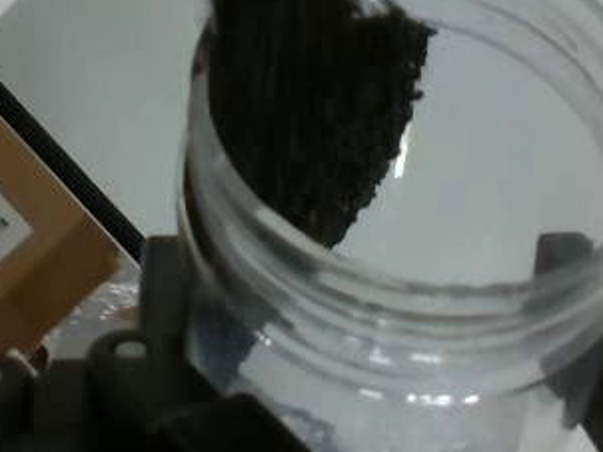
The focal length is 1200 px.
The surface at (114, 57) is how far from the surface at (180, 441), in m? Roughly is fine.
Around 0.99 m, point to point.
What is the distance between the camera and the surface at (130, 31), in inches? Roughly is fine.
The surface at (130, 31) sits about 42 in away.
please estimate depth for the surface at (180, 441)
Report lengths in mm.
Close to 116 mm.
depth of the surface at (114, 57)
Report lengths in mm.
It's roughly 1077 mm from the lens.
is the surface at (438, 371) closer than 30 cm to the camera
yes
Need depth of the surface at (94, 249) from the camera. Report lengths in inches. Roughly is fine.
Maybe 50 in.
